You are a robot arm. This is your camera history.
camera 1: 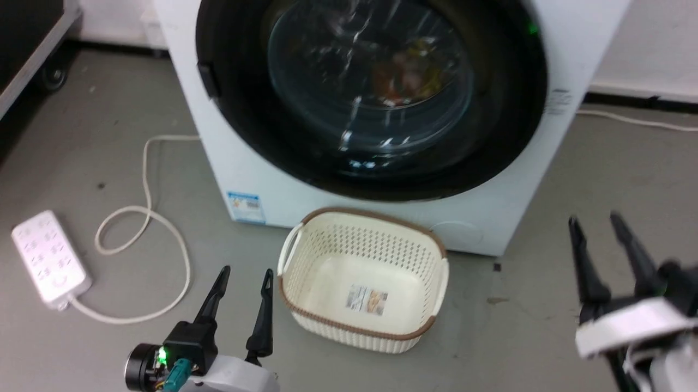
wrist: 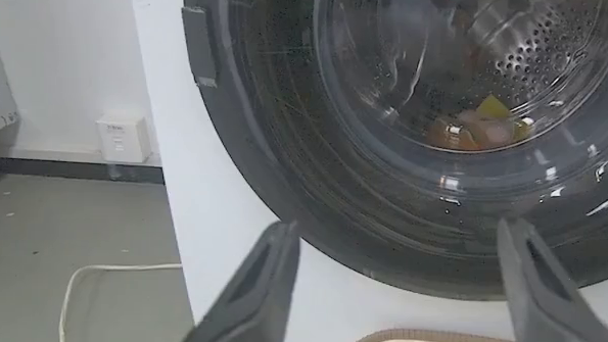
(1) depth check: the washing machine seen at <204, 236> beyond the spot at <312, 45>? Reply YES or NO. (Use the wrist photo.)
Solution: YES
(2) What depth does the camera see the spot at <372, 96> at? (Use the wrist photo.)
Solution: 19.1 inches
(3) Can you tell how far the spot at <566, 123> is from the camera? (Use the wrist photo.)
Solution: 17.8 inches
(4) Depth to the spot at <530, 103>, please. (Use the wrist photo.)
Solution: 18.0 inches
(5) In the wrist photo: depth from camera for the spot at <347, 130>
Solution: 19.1 inches
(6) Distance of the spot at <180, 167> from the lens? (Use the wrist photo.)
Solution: 20.8 inches
